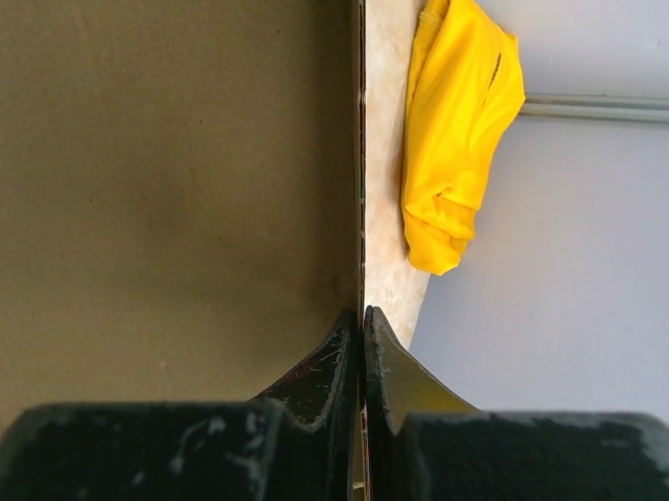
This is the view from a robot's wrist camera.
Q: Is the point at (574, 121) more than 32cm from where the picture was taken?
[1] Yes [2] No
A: [1] Yes
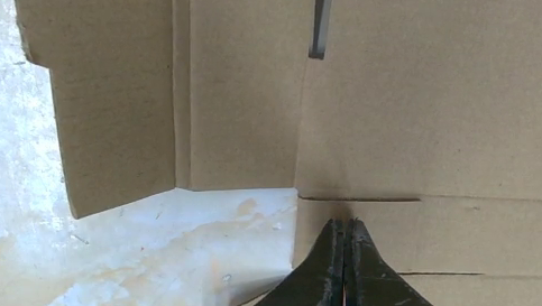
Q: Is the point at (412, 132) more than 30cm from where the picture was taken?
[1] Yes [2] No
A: [2] No
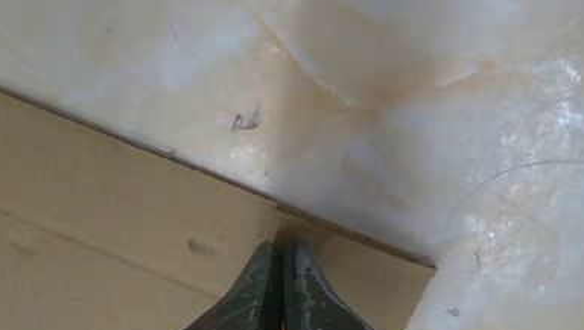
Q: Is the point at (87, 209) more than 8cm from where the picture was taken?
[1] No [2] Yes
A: [2] Yes
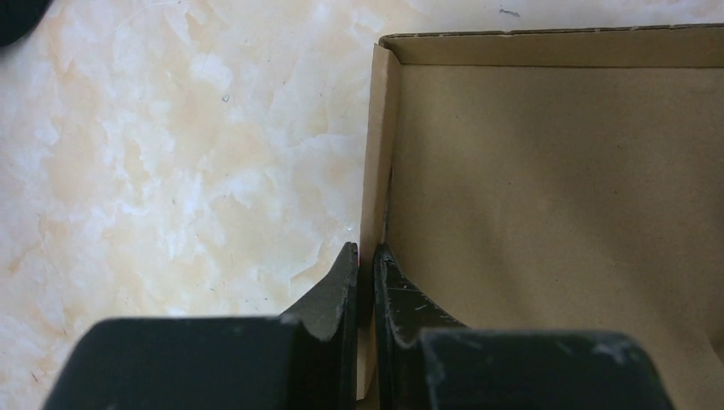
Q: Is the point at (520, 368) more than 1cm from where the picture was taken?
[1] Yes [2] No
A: [1] Yes
